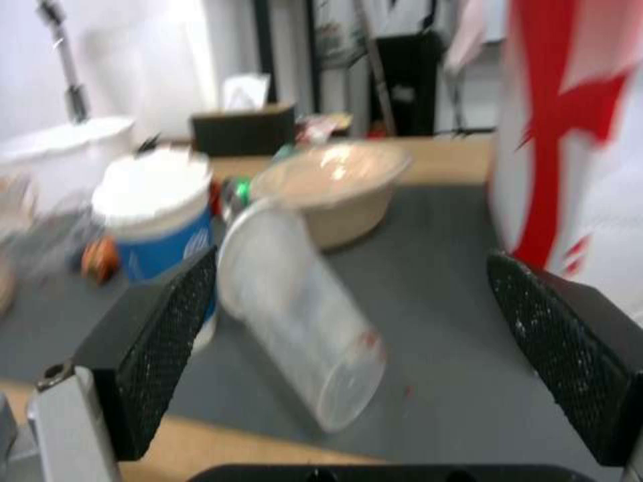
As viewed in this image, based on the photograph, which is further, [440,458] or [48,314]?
[48,314]

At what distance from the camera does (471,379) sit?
244mm

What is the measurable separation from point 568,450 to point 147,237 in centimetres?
30.6

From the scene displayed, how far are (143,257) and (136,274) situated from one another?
1.8 cm

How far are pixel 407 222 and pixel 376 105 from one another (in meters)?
2.335

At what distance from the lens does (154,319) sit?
0.082 meters

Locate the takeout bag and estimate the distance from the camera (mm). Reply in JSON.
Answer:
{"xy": [575, 133], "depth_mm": 195}

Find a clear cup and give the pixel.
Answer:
(300, 314)

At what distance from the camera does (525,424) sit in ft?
0.699

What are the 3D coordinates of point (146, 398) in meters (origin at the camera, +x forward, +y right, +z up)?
(0.078, -0.042, -0.028)

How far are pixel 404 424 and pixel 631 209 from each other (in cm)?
16.7

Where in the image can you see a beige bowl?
(333, 187)

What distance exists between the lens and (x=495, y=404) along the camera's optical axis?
0.226 m

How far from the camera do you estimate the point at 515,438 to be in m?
0.207

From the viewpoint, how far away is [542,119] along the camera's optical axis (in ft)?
0.754

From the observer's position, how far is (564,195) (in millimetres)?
205

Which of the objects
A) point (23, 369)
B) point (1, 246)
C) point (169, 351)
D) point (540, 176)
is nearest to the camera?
point (169, 351)

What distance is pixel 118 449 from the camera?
7.3 centimetres

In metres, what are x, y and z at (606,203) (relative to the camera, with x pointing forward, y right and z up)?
(0.187, 0.166, 0.017)

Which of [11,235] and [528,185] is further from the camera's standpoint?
[11,235]

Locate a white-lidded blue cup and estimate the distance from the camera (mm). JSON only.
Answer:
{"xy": [155, 209], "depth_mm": 240}
